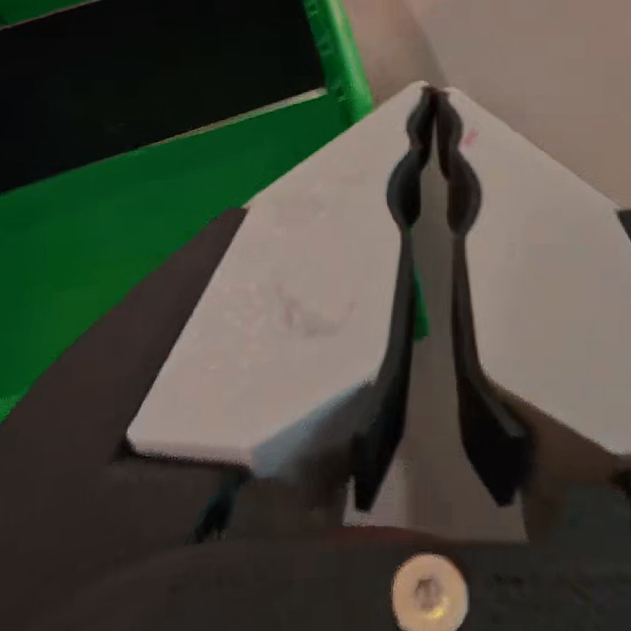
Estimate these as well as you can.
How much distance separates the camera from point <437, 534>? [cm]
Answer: Somewhere near 19.5 centimeters.
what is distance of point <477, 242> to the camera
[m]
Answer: Close to 0.088 meters.
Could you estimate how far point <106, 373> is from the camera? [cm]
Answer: It's 8.1 centimeters away.
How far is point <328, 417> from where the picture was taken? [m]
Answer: 0.073 meters from the camera.
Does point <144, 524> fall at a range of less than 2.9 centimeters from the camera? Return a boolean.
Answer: false
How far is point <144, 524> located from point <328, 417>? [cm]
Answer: Estimated: 1.9 centimeters.
